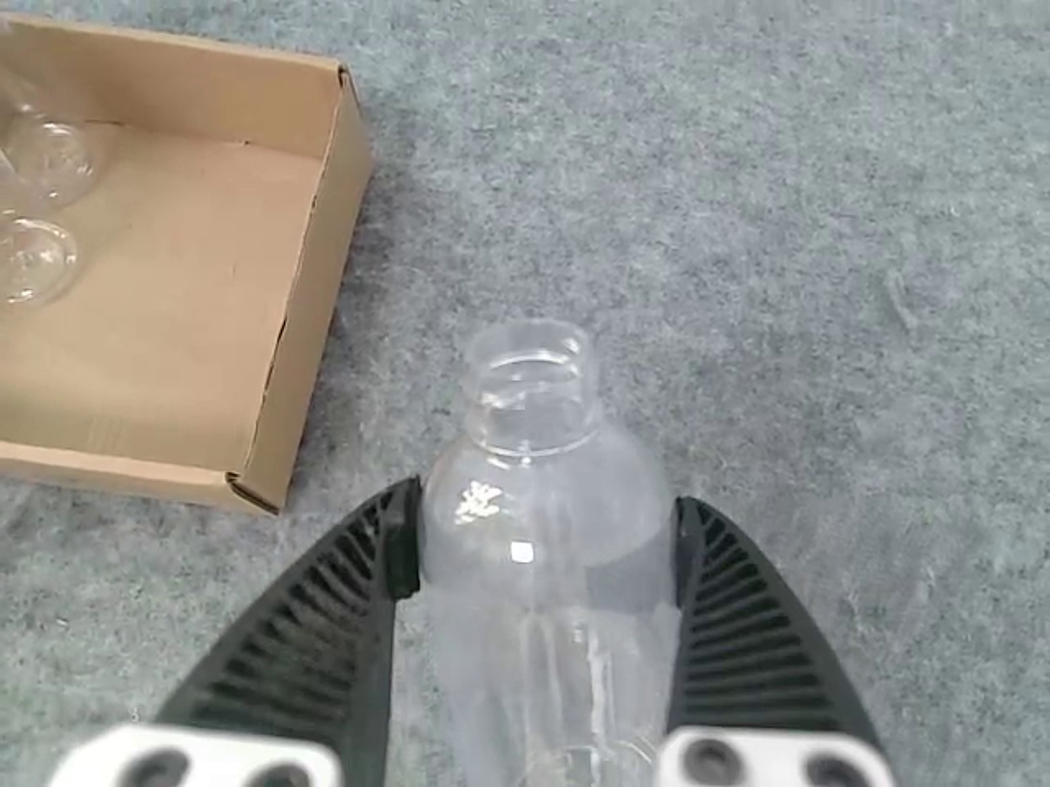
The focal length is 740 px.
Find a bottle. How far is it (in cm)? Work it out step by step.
Pixel: (548, 533)
Edge pixels: (422, 560), (672, 549)
Span in the image = √((672 - 422)² + (560 - 549)²) = 250 px
Real span ≈ 4.6 cm
Distance = focal length · real span / span in the image = 740 · 4.6 / 250 = 13.6 cm
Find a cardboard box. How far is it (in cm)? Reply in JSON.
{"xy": [158, 381], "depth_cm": 27.9}
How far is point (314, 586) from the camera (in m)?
0.10
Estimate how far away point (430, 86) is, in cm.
33.8
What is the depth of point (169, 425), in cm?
27.3
